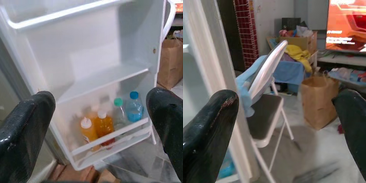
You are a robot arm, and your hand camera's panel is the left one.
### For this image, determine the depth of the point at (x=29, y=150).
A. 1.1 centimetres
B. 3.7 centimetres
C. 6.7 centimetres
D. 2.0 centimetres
C. 6.7 centimetres

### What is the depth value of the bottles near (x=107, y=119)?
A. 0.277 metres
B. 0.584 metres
B. 0.584 metres

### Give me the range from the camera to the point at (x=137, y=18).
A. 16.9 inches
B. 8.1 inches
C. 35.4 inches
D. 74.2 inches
A. 16.9 inches

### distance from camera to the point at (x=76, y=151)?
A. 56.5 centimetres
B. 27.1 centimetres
A. 56.5 centimetres

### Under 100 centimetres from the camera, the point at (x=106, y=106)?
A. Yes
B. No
A. Yes

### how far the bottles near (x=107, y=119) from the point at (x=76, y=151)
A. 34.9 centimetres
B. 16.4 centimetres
B. 16.4 centimetres

